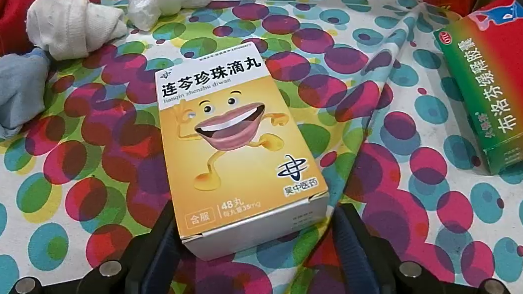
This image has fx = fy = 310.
Q: Of right or left, which half of the picture lacks the part of the red-green medicine box at <516, 77>?
(A) right (B) left
A: B
Q: If only the left half of the picture were blacked out, would the red-green medicine box at <516, 77> be mostly blacked out too?
(A) no (B) yes
A: A
